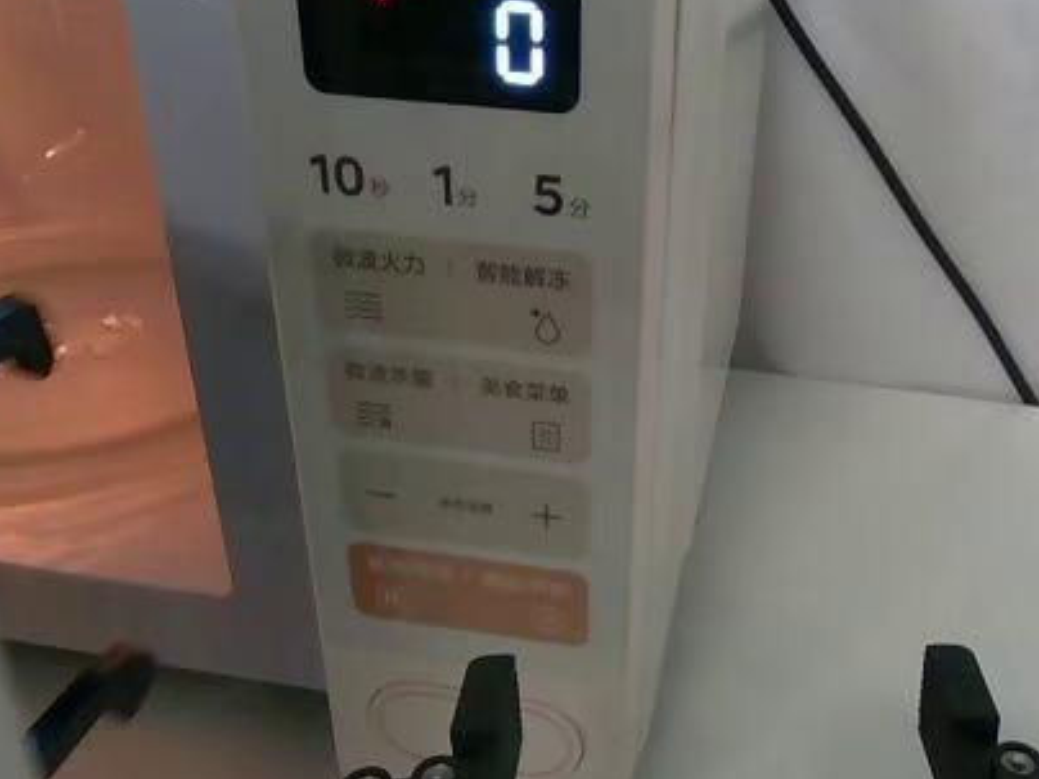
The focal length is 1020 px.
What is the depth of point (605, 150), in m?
0.188
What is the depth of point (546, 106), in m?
0.186
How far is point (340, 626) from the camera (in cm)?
25.3
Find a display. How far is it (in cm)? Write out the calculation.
Location: (392, 32)
Endpoints: (300, 24), (577, 46)
Apparent size = √((577 − 300)² + (46 − 24)²) = 278 px
Actual size ≈ 5.2 cm
Depth = focal length × actual size ÷ apparent size = 1020 × 5.2 ÷ 278 = 19.1 cm
